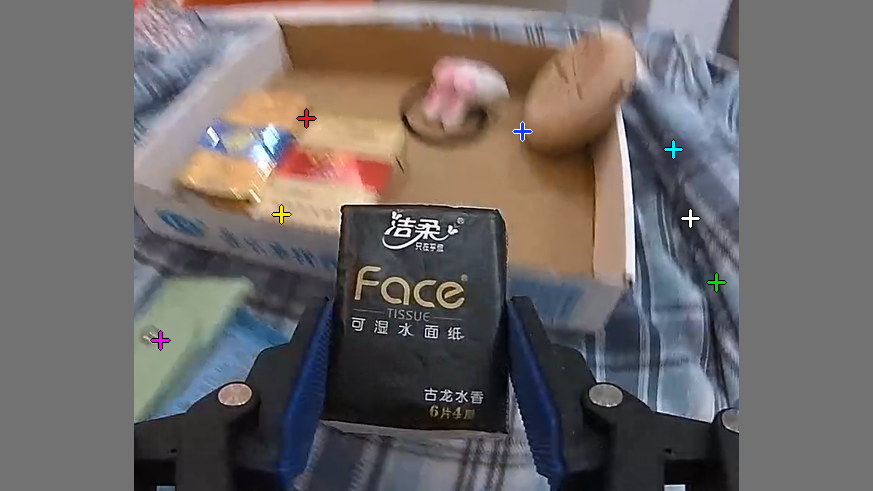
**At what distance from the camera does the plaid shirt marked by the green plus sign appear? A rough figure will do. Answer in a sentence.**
Seen from the camera, the plaid shirt marked by the green plus sign lies at a depth of 19 cm.

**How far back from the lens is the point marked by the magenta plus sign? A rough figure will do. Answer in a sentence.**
Seen from the camera, the point marked by the magenta plus sign lies at a depth of 15 cm.

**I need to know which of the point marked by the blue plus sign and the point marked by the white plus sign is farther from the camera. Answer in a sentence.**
Between the point marked by the blue plus sign and the point marked by the white plus sign, the object deeper in the scene is the point marked by the blue plus sign.

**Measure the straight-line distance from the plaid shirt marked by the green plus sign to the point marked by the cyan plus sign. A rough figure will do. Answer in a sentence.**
Going straight from the plaid shirt marked by the green plus sign to the point marked by the cyan plus sign covers 8 cm.

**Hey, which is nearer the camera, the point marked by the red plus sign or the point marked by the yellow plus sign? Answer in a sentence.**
Of the point marked by the red plus sign and the point marked by the yellow plus sign, the camera is closer to the point marked by the yellow plus sign.

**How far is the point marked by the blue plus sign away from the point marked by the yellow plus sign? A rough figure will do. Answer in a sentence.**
A string stretched from the point marked by the blue plus sign to the point marked by the yellow plus sign would measure 16 cm.

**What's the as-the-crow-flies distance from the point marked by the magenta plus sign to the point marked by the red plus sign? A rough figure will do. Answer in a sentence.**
The segment joining the point marked by the magenta plus sign and the point marked by the red plus sign has a length of 16 cm.

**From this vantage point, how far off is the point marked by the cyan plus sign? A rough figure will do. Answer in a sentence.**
The depth at the point marked by the cyan plus sign is 22 cm.

